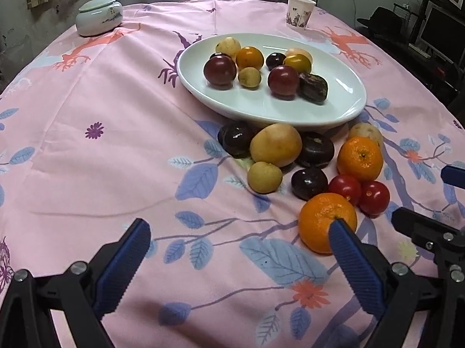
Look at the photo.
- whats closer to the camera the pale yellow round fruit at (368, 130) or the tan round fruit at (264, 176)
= tan round fruit
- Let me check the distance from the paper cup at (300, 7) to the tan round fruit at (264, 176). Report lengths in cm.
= 48.9
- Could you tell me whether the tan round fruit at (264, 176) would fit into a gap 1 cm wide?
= no
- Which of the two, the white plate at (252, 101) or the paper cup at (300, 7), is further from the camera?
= paper cup
